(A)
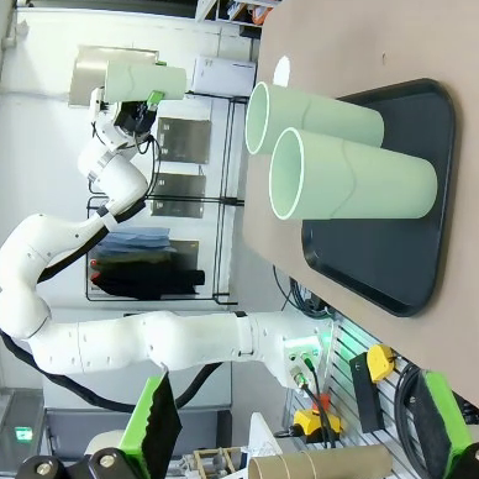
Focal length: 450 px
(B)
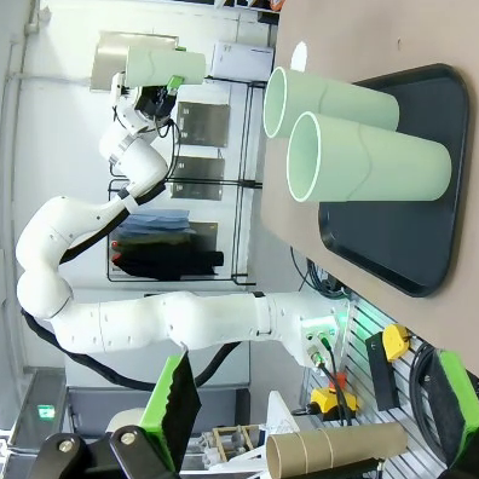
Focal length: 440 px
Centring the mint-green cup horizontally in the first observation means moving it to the left.
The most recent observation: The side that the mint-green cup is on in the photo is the right.
